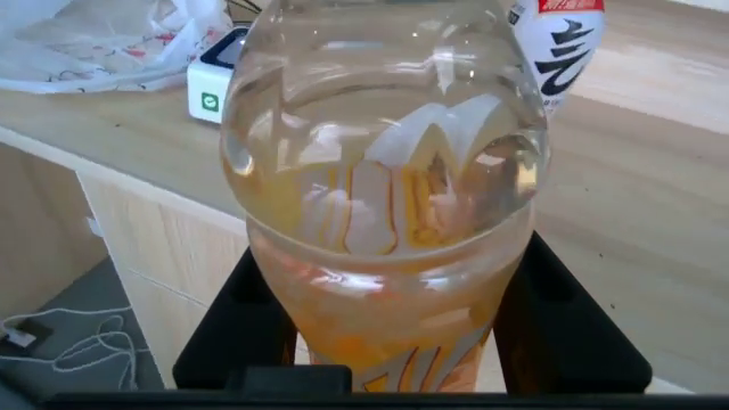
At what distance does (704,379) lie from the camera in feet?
0.792

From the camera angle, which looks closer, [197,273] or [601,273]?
[601,273]

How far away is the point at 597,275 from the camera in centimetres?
29.8

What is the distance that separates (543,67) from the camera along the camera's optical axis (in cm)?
24.9

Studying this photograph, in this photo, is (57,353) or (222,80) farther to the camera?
(57,353)

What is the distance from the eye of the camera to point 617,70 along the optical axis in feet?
1.775

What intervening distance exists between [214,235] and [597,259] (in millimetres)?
318

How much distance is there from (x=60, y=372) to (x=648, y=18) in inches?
61.18

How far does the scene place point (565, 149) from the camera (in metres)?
0.438

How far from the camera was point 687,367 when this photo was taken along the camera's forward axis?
0.246 metres

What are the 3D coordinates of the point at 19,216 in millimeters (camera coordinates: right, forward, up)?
(-928, 1007, -34)

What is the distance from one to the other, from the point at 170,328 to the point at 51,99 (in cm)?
30.5

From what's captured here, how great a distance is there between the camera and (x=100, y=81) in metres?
0.380

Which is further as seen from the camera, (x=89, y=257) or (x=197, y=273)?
(x=89, y=257)

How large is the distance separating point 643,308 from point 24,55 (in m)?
0.652

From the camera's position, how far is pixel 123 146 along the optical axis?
33.9 cm

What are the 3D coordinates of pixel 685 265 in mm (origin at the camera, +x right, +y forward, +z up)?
(278, 321, -53)

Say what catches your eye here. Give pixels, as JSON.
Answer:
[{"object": "bottle", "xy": [382, 195]}]
